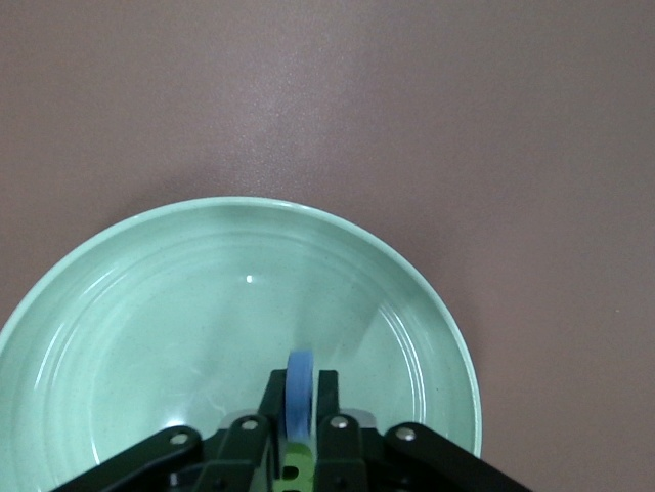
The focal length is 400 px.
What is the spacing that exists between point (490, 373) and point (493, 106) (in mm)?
125

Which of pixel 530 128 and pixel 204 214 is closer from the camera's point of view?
pixel 204 214

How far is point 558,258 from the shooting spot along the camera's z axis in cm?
18.8

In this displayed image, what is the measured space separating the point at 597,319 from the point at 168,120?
220 mm

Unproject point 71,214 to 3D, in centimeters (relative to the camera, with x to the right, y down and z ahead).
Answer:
(-11.0, -1.4, 16.6)

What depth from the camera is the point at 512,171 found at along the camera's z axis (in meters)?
0.18

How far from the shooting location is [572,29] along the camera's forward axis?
0.18 meters

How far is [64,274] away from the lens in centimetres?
14.5

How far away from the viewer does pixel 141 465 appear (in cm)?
9.8

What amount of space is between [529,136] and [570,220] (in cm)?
4.5

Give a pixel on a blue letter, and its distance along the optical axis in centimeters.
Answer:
(299, 372), 14.8 centimeters

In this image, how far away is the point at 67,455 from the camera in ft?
0.55

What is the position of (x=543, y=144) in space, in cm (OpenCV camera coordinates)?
(9.9, -4.8, 18.2)

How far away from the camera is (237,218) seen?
157 mm

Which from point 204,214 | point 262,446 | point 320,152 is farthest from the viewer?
point 320,152

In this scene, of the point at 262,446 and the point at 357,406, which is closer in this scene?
the point at 262,446

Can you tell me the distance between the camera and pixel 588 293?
191 mm

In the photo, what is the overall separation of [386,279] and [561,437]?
127mm
